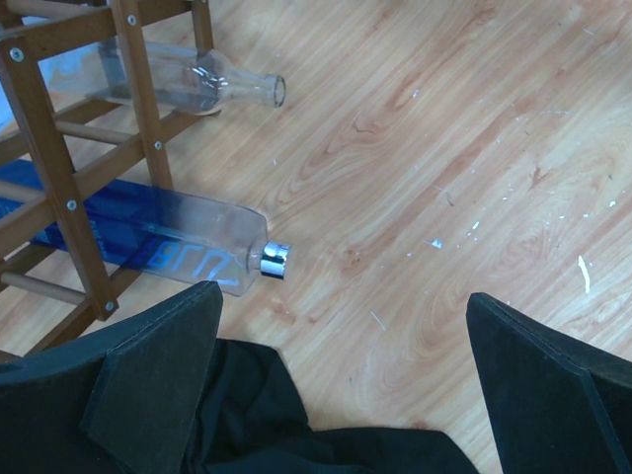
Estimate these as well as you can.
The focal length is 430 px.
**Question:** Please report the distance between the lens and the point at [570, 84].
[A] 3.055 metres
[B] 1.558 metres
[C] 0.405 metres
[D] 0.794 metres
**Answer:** C

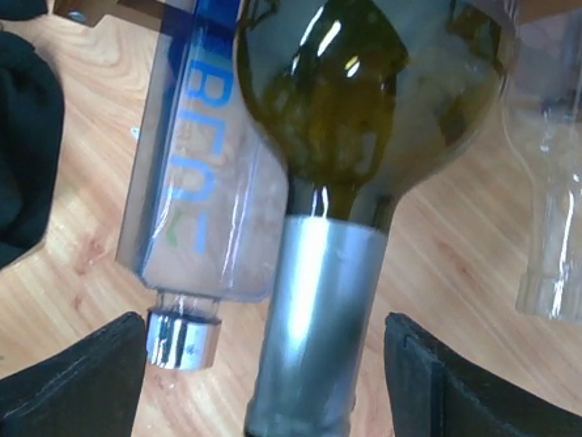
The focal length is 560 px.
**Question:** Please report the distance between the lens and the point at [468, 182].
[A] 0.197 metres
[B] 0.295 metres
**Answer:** B

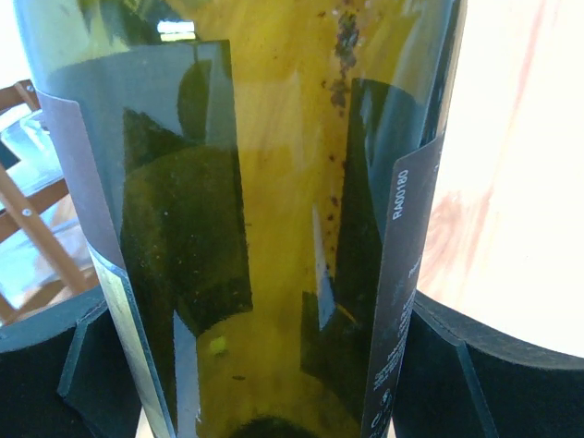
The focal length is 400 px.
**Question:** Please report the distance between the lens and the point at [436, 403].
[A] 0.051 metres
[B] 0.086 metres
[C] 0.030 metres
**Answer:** B

